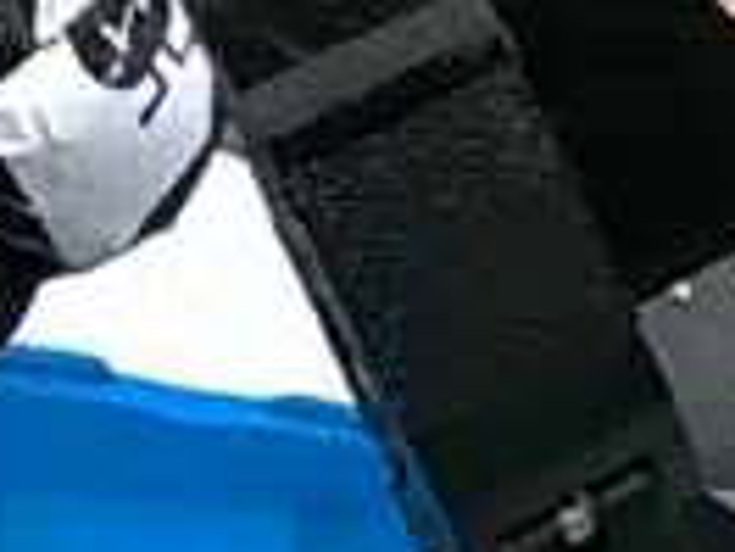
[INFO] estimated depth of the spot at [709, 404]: 2523 mm
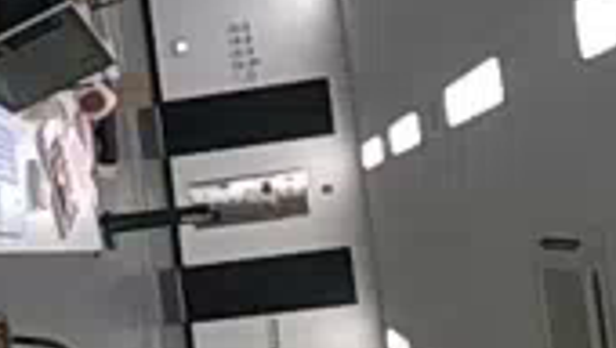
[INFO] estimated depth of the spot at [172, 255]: 8233 mm
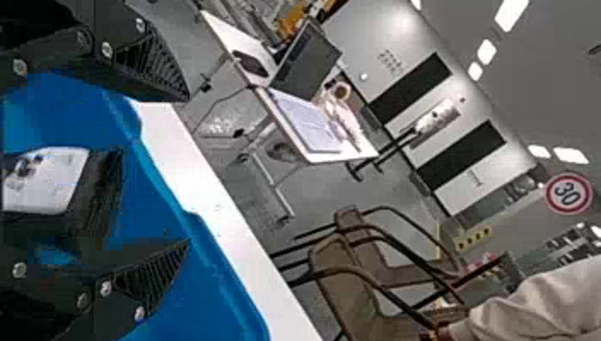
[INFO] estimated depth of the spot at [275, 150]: 1519 mm
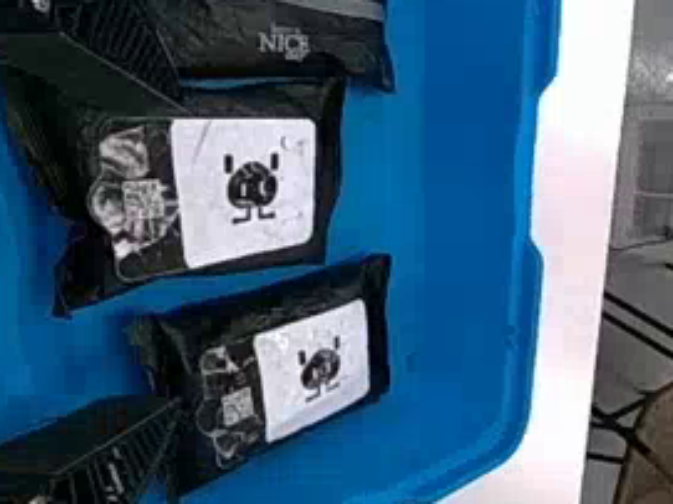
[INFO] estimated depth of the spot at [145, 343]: 218 mm
